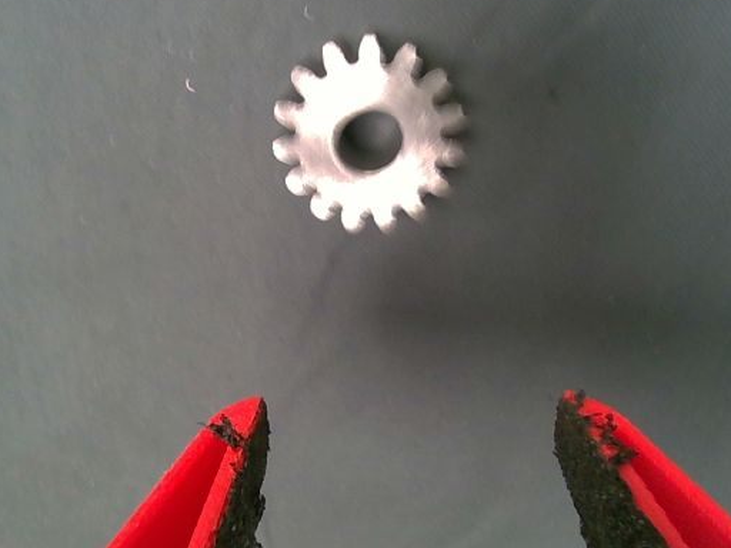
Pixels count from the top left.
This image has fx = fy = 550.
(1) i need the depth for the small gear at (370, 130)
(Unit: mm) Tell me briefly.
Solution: From where the picture was taken, the small gear at (370, 130) is about 132 mm away.
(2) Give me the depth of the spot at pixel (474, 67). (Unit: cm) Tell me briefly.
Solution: Along the camera's viewing axis, the spot at pixel (474, 67) is 13.5 cm out.
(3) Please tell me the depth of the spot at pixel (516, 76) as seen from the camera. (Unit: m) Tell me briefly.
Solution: The depth of the spot at pixel (516, 76) is 0.136 m.
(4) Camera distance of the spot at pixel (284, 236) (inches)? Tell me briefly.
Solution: The spot at pixel (284, 236) is at a depth of 6.3 in.
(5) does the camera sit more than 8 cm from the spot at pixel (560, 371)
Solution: yep
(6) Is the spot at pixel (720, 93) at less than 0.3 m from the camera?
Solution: yep
